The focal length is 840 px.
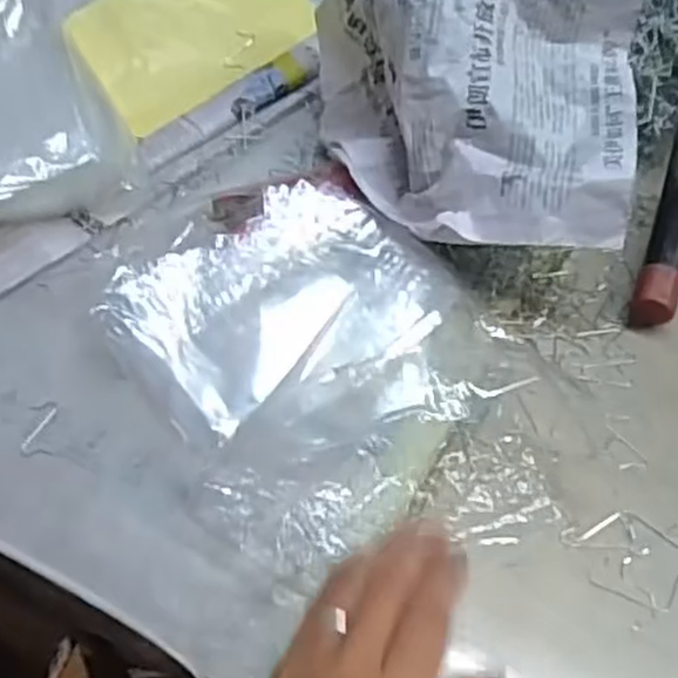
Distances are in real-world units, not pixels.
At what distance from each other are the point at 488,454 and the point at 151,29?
43.1 cm

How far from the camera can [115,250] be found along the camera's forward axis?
0.54 metres

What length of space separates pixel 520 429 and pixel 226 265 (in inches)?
7.95

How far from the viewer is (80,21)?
645 millimetres

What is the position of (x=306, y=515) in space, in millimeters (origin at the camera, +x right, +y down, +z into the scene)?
(-16, 90, 425)

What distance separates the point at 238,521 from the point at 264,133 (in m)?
0.33

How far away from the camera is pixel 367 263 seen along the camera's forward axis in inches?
20.28

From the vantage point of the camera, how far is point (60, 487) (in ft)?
1.44

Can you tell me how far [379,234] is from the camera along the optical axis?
529 mm

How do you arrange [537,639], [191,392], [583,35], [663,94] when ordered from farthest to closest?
[663,94], [583,35], [191,392], [537,639]

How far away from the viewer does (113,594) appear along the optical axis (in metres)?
0.40

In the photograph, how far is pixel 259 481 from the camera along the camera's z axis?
1.428ft

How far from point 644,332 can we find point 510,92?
0.17 metres

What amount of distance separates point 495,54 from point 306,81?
19.6 centimetres

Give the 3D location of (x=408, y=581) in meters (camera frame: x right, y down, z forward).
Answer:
(0.029, 0.100, 0.342)

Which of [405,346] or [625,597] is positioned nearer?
[625,597]

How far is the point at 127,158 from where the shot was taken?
23.07 inches

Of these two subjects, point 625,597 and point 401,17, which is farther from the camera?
point 401,17

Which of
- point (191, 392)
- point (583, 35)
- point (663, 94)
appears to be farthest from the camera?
point (663, 94)

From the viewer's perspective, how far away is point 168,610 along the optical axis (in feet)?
1.29

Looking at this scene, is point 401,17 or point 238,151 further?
point 238,151

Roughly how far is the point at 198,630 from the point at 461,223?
0.26 m

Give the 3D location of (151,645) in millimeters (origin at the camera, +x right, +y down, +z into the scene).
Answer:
(-87, 142, 386)
